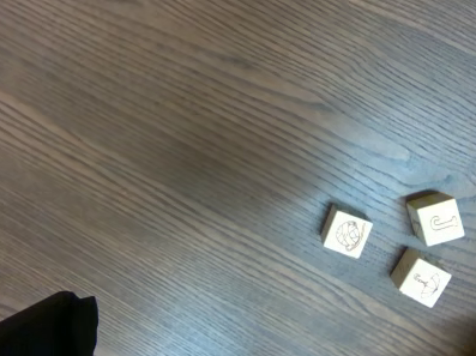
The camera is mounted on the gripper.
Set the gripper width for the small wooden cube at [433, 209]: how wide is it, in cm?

3.5 cm

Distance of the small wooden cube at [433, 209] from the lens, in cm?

28.9 cm

